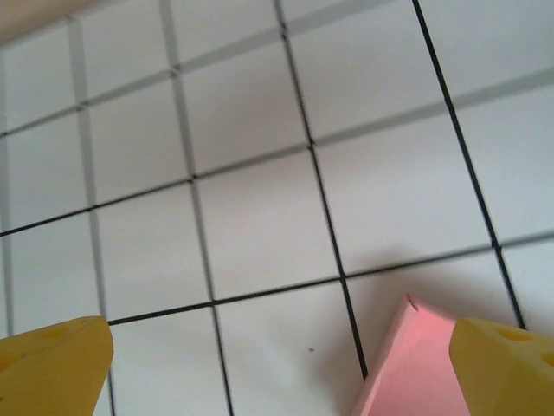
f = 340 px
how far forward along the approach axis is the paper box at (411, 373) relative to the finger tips 0.082 metres in the pointing direction.
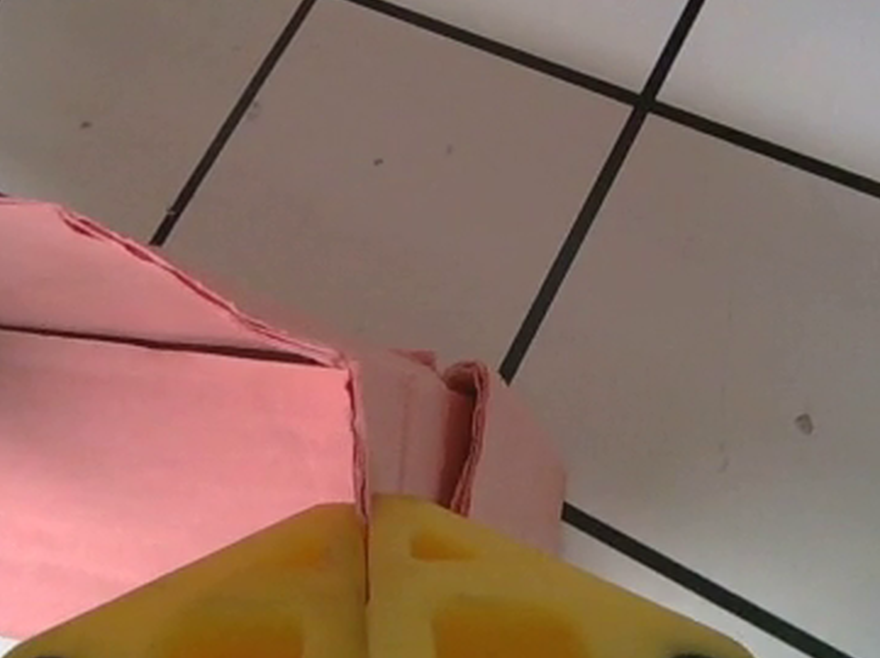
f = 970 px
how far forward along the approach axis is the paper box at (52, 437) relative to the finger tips 0.035 metres in the pointing direction.
